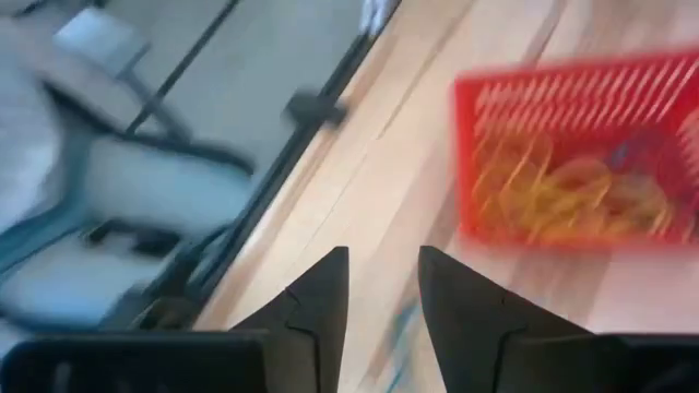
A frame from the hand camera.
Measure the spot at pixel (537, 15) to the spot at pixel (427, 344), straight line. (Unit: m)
They're about 0.279 m apart.
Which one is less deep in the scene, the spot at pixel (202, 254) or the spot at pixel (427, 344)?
The nearer one is the spot at pixel (427, 344).
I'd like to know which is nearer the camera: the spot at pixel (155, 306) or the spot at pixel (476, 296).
That's the spot at pixel (476, 296).
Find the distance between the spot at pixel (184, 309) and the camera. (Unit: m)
It's roughly 0.257 m from the lens.
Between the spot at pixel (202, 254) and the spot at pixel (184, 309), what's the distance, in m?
Best guess: 0.041 m.
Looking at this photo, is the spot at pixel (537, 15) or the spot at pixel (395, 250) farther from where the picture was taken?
The spot at pixel (537, 15) lies farther out.
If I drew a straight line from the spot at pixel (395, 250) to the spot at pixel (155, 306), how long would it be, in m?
Just about 0.167 m.
